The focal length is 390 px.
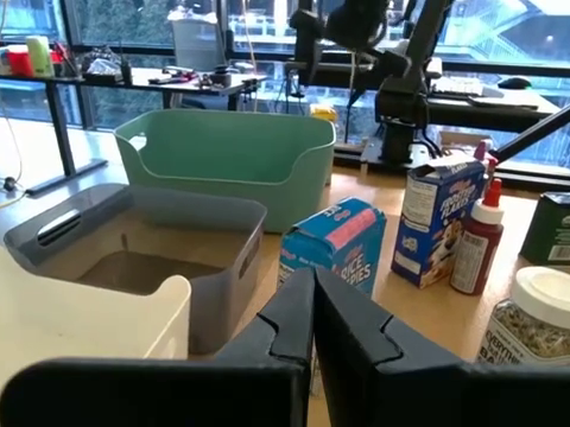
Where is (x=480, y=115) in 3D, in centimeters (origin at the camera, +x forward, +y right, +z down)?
(105.7, 53.0, -26.6)

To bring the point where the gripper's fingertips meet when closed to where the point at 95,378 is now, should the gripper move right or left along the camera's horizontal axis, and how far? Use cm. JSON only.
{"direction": "left", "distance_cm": 2.4}

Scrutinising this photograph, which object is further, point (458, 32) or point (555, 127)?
point (458, 32)

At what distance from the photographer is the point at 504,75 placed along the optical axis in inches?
119.17

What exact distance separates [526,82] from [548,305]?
4.926 feet

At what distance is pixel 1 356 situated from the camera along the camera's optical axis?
0.952 ft

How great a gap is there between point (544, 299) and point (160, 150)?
0.527 metres

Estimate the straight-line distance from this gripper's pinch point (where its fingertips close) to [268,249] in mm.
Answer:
353

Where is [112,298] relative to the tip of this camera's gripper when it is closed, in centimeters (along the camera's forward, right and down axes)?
(17.3, -13.7, 4.3)

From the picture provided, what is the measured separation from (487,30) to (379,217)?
11.076 ft

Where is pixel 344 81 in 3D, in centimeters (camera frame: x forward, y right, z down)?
(114.8, 17.6, -39.3)

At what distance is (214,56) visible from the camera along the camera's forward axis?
10.255ft

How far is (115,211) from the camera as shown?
0.416 metres

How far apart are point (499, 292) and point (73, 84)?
87.95 inches

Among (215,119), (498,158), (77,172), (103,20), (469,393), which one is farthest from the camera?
(103,20)

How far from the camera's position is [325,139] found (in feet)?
1.784

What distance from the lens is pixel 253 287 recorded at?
0.376m

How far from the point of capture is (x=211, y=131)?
0.598 meters

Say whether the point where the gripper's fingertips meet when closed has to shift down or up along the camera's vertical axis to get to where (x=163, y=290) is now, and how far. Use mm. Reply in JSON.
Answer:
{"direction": "down", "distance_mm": 35}

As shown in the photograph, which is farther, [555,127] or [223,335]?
[555,127]

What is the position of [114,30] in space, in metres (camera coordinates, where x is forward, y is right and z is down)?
(3.417, -1.542, -1.656)

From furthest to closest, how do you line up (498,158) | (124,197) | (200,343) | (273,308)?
(498,158) → (124,197) → (200,343) → (273,308)

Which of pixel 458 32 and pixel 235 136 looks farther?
pixel 458 32

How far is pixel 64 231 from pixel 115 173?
276.9 centimetres

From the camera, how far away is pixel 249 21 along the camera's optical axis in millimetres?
3278

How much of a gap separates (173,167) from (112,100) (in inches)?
131.11

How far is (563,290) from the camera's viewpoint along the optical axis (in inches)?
8.93
